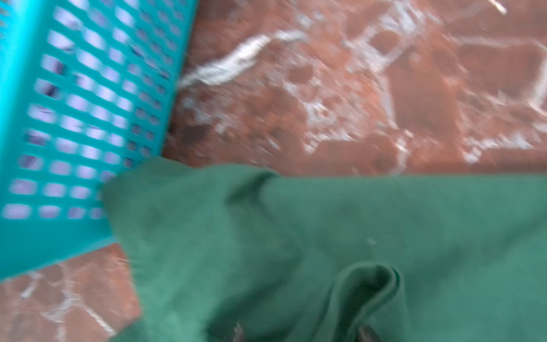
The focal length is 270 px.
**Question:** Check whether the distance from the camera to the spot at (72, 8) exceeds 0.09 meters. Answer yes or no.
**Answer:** Yes.

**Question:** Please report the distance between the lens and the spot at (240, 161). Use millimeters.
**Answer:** 192 millimeters.

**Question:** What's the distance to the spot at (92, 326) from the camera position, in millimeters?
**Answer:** 223 millimeters.

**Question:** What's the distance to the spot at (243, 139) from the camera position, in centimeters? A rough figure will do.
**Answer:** 19 centimeters.

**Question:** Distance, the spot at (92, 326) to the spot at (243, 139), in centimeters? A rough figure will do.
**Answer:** 19 centimeters.

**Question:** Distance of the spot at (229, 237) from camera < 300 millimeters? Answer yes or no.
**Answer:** Yes.

